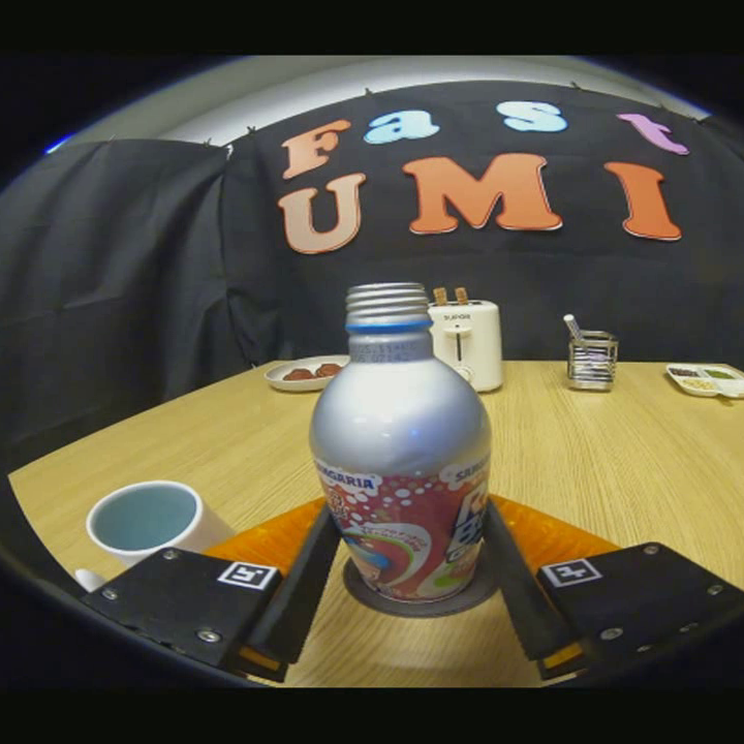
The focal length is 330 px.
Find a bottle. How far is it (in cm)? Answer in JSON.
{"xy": [400, 455], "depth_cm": 9.9}
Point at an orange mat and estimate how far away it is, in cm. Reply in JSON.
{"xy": [557, 537], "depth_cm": 9.8}
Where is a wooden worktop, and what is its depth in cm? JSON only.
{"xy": [660, 465], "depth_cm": 25.4}
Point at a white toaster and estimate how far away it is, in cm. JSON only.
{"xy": [469, 343], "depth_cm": 55.5}
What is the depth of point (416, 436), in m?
0.100
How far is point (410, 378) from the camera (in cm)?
10.8
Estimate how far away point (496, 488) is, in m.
0.280
